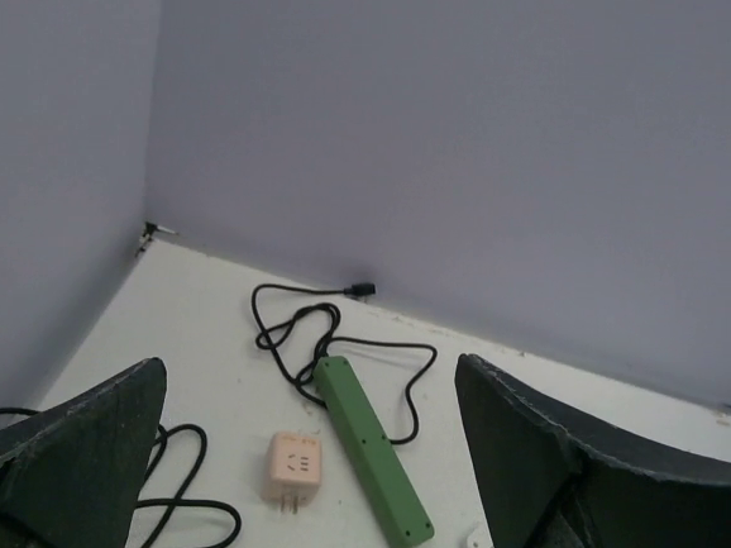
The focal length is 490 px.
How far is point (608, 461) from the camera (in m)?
0.073
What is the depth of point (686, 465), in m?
0.070
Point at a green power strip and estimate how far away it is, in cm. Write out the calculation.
Location: (397, 508)
Opposite edges: (322, 359), (415, 545)
Span in pixels = √((415 - 322)² + (545 - 359)²) = 208 px
Actual span ≈ 24.6 cm
Distance = focal length · actual span / span in pixels = 490 · 24.6 / 208 = 58.0 cm
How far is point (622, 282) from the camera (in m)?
0.797
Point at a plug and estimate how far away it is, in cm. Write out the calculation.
Location: (294, 466)
Opposite edges: (289, 507), (298, 434)
Span in pixels = √((298 - 289)² + (507 - 434)²) = 74 px
Actual span ≈ 8.0 cm
Distance = focal length · actual span / span in pixels = 490 · 8.0 / 74 = 53.0 cm
